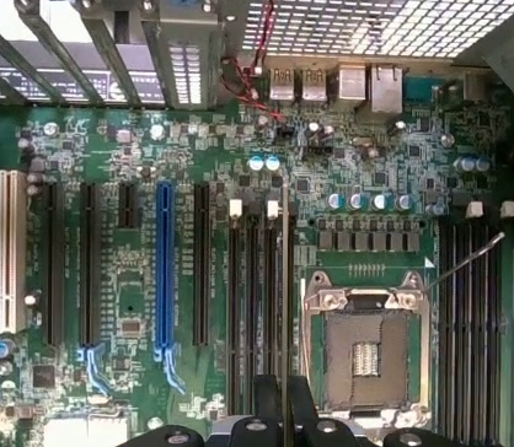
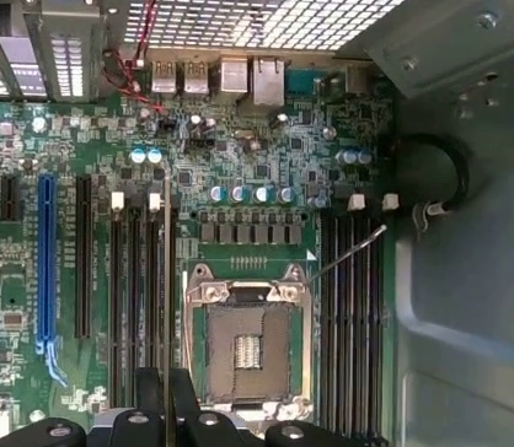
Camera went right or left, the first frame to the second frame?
right
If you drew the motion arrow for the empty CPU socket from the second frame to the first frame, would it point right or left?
right
